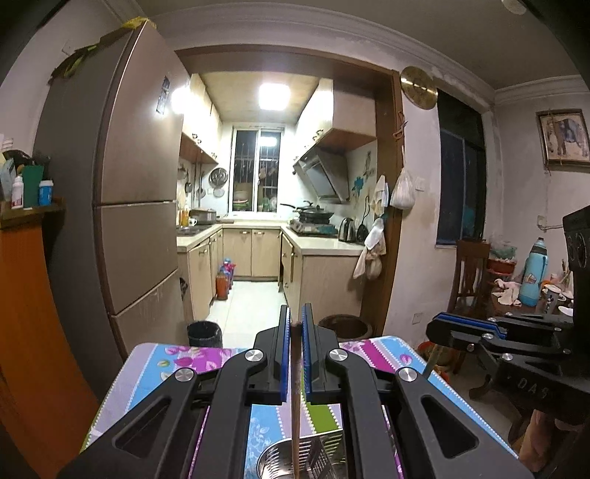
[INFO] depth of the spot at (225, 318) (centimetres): 206.0
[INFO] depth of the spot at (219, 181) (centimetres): 311.2
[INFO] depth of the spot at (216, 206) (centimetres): 318.7
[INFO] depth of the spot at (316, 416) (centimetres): 34.8
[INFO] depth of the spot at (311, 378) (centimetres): 7.0
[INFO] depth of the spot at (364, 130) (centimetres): 145.1
